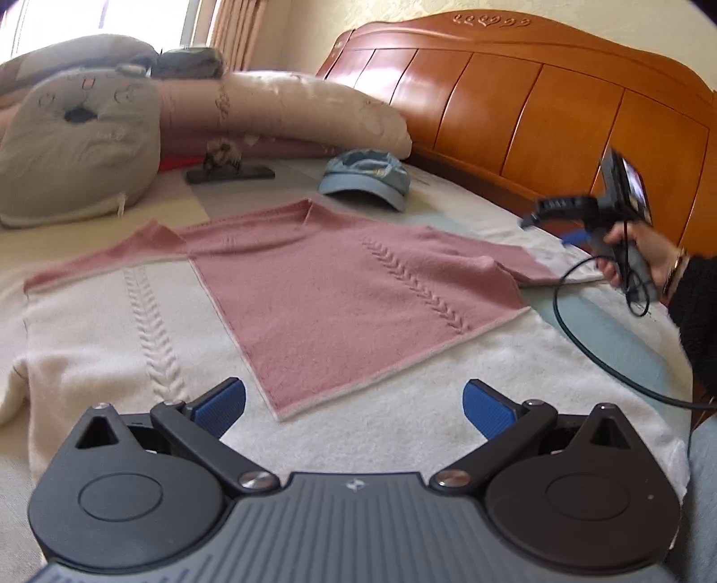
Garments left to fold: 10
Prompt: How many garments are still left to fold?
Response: There are 10 garments left to fold.

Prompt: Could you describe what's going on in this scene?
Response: A pink and cream garment or cloth is spread out across a bed in a bright room, with pillows and bedding piled up behind it. A person's hand reaches in from the right, holding a dark device with a cable. The two dark jaws of a gripper with blue pads show in the foreground.

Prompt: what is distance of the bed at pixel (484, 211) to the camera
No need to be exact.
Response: The bed at pixel (484, 211) sits about 27 inches away.

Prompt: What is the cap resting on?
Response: The cap is resting on the bed.

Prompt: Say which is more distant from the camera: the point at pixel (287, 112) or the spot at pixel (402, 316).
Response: The point at pixel (287, 112) is deeper.

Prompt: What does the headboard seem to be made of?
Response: It seems to be made of polished wood.

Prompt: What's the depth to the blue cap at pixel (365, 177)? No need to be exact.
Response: 21 inches or so.

